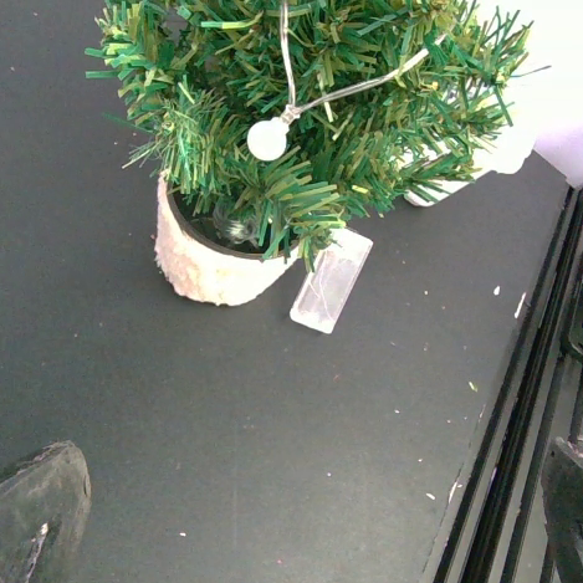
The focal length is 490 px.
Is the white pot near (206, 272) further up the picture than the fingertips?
yes
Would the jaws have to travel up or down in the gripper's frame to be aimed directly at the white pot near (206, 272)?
down
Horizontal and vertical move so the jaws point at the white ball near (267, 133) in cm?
left by 2.1 cm, then up by 4.8 cm
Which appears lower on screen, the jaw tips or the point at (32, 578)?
the point at (32, 578)
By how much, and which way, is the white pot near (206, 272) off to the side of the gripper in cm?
left by 7.1 cm
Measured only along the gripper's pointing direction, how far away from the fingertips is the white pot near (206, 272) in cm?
about 20.9 cm
